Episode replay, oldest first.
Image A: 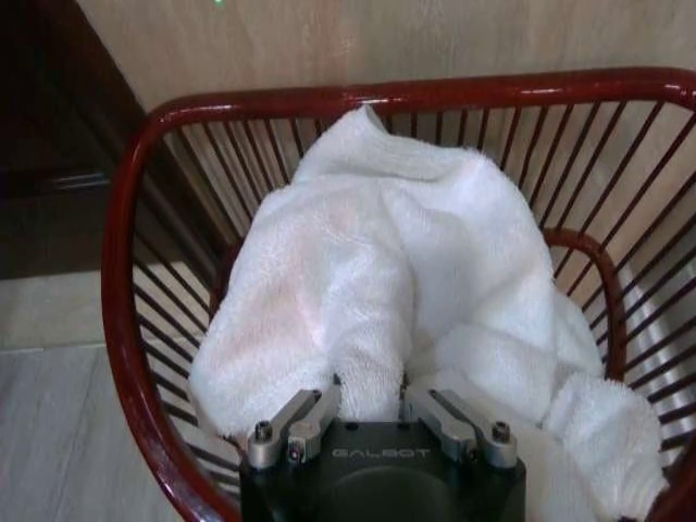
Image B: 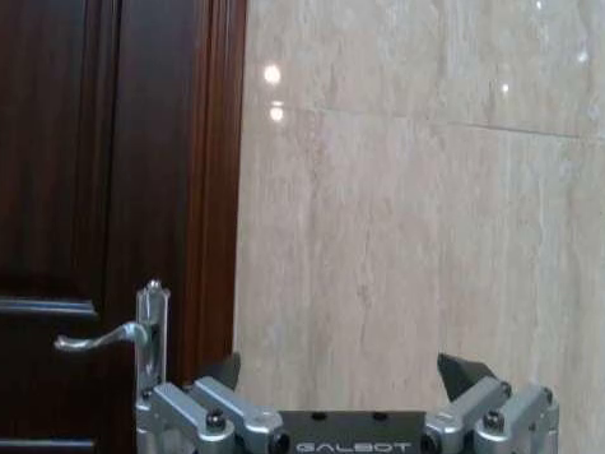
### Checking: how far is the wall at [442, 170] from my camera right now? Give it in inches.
19.5 inches.

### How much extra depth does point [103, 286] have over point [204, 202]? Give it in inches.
3.7 inches.

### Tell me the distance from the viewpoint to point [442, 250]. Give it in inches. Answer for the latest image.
19.4 inches.

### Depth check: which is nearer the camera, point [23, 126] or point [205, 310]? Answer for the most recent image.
Point [205, 310].

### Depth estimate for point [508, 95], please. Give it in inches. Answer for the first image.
9.7 inches.

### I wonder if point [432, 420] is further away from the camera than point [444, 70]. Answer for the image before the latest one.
No.

